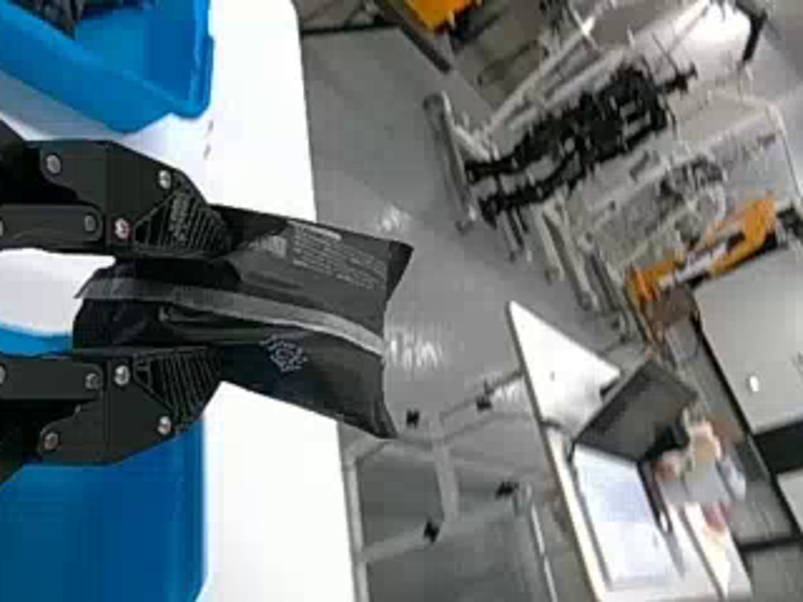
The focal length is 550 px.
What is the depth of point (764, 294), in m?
7.588
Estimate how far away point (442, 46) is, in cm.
154.7
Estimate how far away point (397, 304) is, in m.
2.213
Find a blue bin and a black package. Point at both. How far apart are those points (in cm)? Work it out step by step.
Blue bin: pixel (141, 86), depth ≈ 38.6 cm
Black package: pixel (282, 302), depth ≈ 16.8 cm
Gap across the image ≈ 21.3 cm
Depth gap = 38.6 − 16.8 = 21.8 cm
Distance = √(gap across the image² + depth gap²) = √(21.3² + 21.8²) = 30.5 cm
